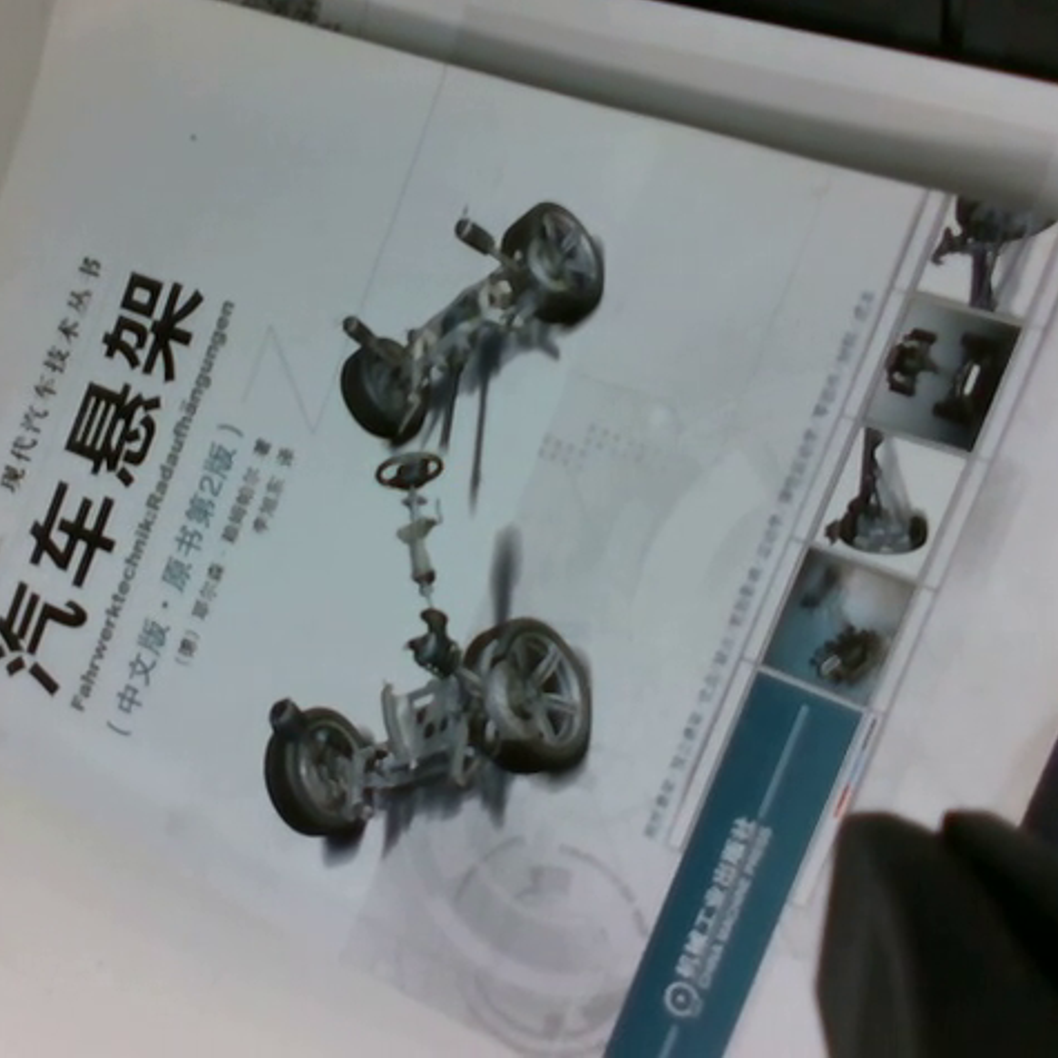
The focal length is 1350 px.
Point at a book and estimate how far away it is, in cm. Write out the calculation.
Position in the image: (457, 500)
Endpoints: (385, 980), (609, 108)
Span in the image = sqrt((609 - 385)^2 + (980 - 108)^2) = 900 px
Physical span: about 19.4 cm
Depth = focal length * physical span / span in the image = 1350 * 19.4 / 900 = 29.1 cm
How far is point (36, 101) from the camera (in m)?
0.337
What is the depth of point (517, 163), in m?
0.292
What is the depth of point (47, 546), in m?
0.330
